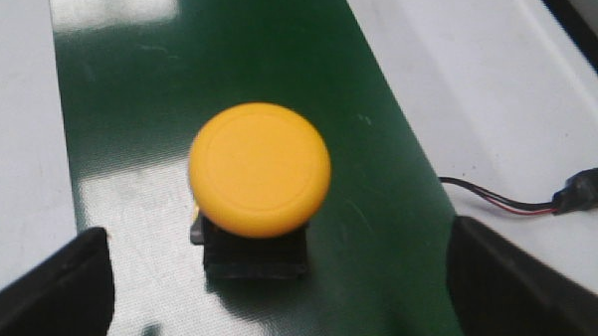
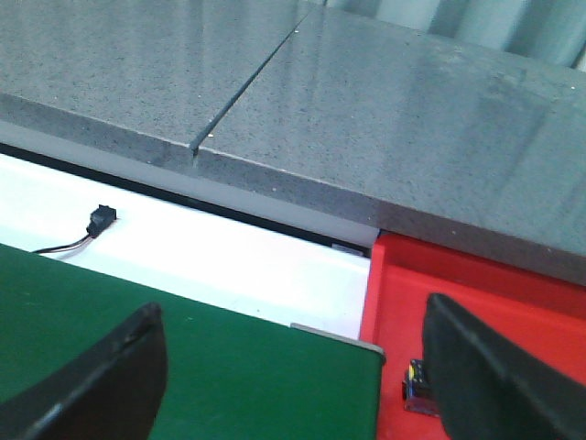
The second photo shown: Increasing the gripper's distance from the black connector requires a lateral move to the right.
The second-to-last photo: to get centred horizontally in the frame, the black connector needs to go left.
